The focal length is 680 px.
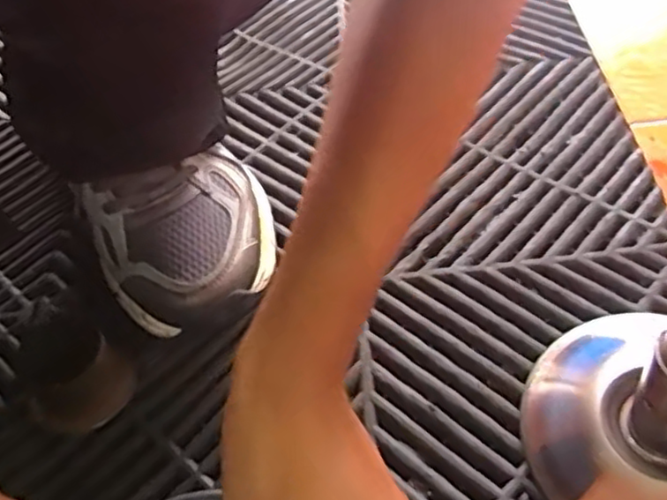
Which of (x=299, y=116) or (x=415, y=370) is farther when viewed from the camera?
(x=299, y=116)

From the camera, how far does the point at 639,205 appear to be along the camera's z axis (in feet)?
1.404

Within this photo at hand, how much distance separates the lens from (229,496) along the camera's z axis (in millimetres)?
267

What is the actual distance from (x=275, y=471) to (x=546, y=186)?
286mm

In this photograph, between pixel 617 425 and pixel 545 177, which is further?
pixel 545 177

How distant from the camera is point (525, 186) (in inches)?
18.12

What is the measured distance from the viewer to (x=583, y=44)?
543 millimetres

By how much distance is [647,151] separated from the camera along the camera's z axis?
0.465 meters

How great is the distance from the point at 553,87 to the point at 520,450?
29.7 cm

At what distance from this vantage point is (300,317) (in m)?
0.272

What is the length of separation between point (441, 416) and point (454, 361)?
0.113 feet

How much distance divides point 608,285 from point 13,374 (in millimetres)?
351

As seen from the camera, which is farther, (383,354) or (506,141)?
(506,141)

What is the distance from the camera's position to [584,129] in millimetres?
483

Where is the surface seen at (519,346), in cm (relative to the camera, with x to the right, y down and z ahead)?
(10.5, 5.4, 37.8)

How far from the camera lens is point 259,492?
0.259 m

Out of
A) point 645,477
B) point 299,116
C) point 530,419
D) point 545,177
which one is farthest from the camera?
point 299,116

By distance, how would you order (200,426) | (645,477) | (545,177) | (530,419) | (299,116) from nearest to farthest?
(645,477)
(530,419)
(200,426)
(545,177)
(299,116)

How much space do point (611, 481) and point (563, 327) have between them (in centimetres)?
9.4

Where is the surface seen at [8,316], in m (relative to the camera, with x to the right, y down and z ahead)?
(-0.202, 0.041, 0.435)

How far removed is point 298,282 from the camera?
0.273 meters

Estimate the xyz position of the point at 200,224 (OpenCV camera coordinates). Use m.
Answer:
(-0.078, -0.015, 0.404)

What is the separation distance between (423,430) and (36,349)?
233 mm
